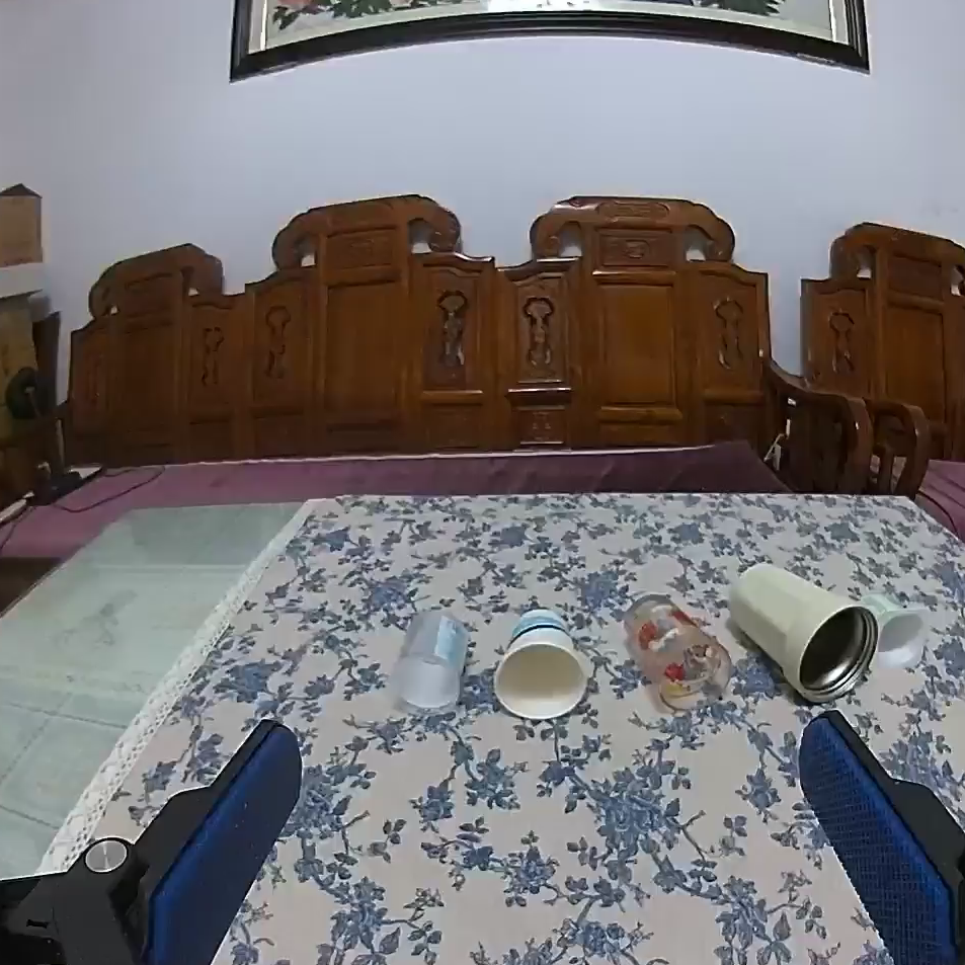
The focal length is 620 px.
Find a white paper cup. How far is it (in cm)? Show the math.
Pixel: (539, 673)
Opposite edges: (502, 652), (587, 683)
Size in the image = sqrt((587 - 502)**2 + (683 - 652)**2) = 90 px
Actual size ~ 7.1 cm
Depth = focal length * actual size / size in the image = 620 * 7.1 / 90 = 48.9 cm
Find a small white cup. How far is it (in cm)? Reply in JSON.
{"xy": [898, 630], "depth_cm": 52.1}
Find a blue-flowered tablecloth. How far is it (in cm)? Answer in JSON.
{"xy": [553, 871], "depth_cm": 35.3}
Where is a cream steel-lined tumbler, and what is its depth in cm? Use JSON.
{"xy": [802, 633], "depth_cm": 47.1}
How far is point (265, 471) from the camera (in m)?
1.429
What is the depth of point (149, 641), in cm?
57.7
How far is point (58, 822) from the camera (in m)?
0.337
